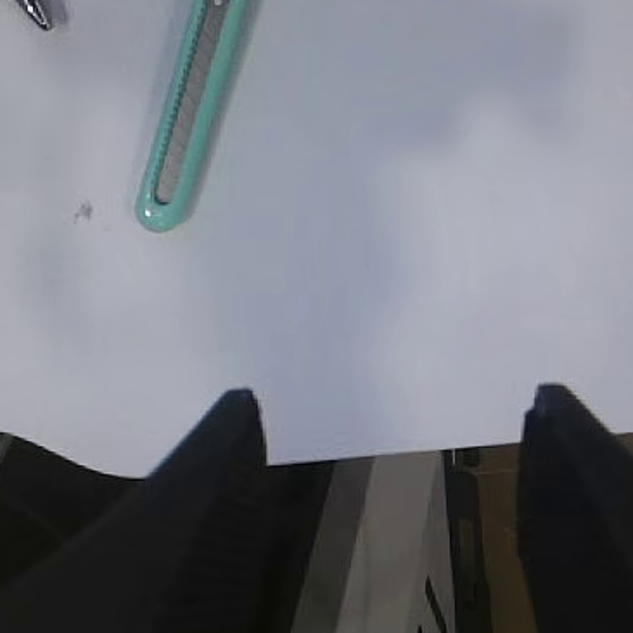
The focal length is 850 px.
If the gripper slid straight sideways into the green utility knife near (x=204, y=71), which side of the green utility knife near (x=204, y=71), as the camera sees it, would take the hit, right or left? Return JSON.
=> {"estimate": "right"}
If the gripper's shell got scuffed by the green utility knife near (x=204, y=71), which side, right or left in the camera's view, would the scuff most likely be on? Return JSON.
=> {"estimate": "left"}
